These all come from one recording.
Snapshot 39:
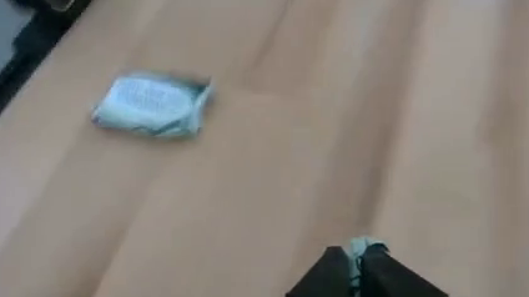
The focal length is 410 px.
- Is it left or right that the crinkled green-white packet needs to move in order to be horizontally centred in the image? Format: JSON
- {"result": "right"}
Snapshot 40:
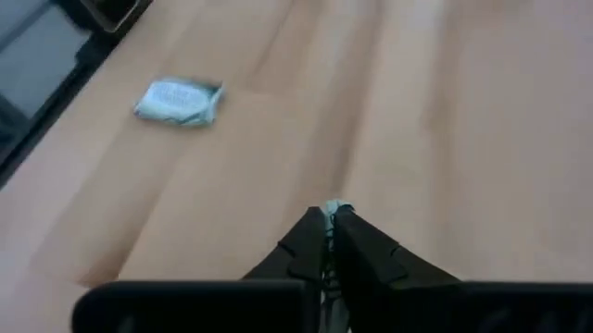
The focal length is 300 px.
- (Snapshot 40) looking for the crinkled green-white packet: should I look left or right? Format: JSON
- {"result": "left"}
